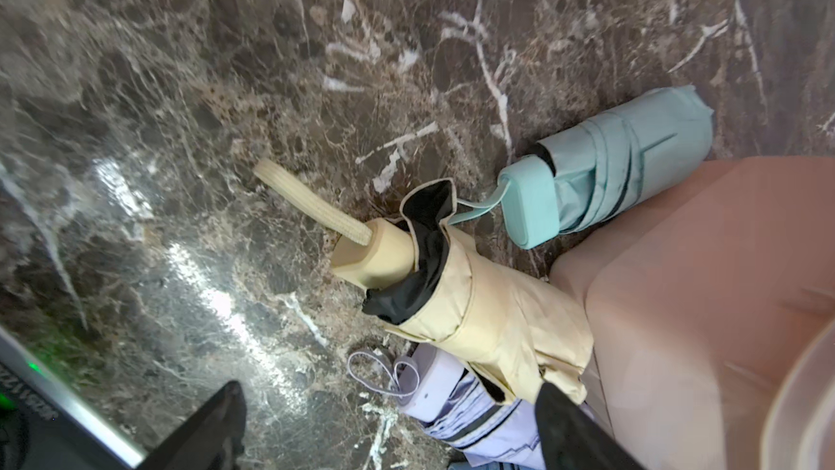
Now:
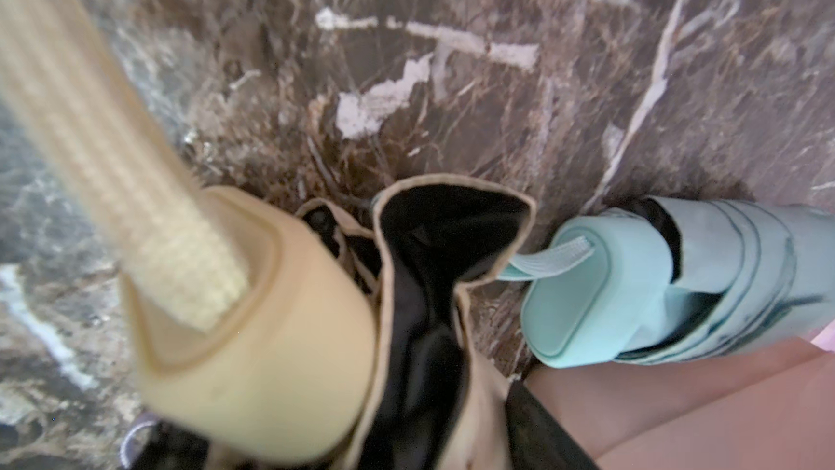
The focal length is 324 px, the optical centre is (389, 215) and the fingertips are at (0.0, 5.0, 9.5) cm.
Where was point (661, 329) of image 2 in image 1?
[580, 201]
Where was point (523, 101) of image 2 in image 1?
[442, 141]
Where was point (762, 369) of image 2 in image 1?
[692, 193]
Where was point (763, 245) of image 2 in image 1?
[605, 132]
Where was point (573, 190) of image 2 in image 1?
[495, 160]
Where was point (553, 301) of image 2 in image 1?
[511, 216]
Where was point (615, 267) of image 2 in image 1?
[520, 184]
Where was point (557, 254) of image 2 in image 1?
[496, 192]
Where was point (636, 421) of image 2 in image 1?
[608, 257]
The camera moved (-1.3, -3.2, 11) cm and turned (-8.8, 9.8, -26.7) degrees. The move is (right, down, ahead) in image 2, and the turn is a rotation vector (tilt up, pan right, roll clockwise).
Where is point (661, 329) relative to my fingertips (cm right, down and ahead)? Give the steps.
Match in image 1: (580, 201)
Lens distortion: small
Without the rotation = (580, 201) rotated by (8.8, -9.8, 26.7) degrees = (511, 224)
Parallax in x = 511 - 661 = -150 px
Pixels from centre = 511 - 389 = 122 px
Depth = (focal length · move right - pixels from centre · move ahead) / parallax = (324 · (-1.3) - 122 · 11) / (-150) = (-421.2 - 1342) / (-150) = -1763.2 / (-150) = 11.8 cm
Right of the camera ≈ 10.0 cm
Down from the camera ≈ 3.9 cm
From the fingertips = (right, down, depth) - fingertips = (10.0, 3.9, 11.8) - (0.0, 5.0, 9.5) = (10.0, -1.1, 2.3) cm
Between the fingers? no
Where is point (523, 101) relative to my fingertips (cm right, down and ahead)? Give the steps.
Match in image 1: (442, 141)
Lens distortion: small
Without the rotation = (442, 141) rotated by (8.8, -9.8, 26.7) degrees = (429, 111)
Parallax in x = 429 - 523 = -94 px
Pixels from centre = 429 - 389 = 40 px
Depth = (focal length · move right - pixels from centre · move ahead) / parallax = (324 · (-1.3) - 40 · 11) / (-94) = (-421.2 - 440) / (-94) = -861.2 / (-94) = 9.2 cm
Right of the camera ≈ 3.8 cm
Down from the camera ≈ -3.0 cm
From the fingertips = (right, down, depth) - fingertips = (3.8, -3.0, 9.2) - (0.0, 5.0, 9.5) = (3.8, -8.0, -0.3) cm
Between the fingers? no
